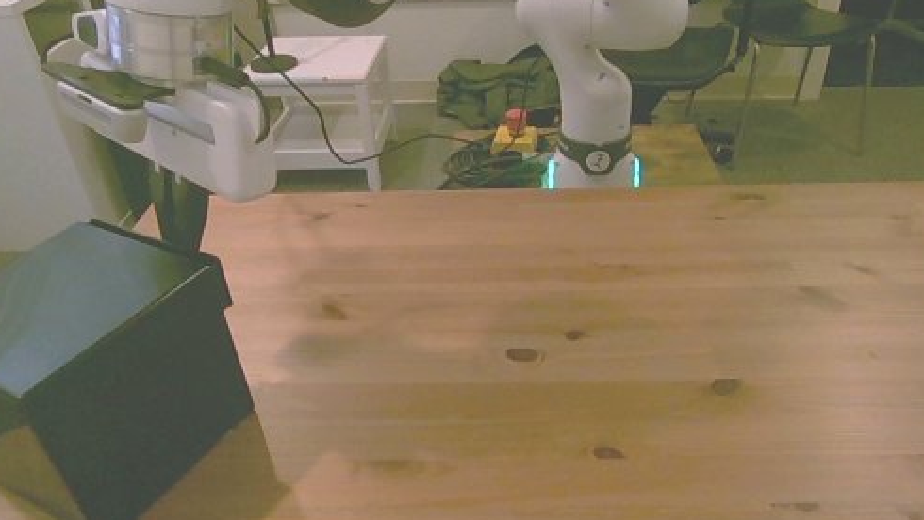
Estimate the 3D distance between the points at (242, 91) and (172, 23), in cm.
6.3
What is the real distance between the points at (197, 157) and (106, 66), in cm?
10.2
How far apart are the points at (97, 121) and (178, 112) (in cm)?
10.8
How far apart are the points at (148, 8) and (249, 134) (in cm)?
10.5
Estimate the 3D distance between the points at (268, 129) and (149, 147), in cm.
11.1
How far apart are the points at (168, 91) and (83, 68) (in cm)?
10.5
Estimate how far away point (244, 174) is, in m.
0.527
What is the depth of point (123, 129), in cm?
58.7
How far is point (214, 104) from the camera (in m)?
0.517
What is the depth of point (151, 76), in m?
0.520
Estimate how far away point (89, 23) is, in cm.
54.4
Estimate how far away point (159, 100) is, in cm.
55.5
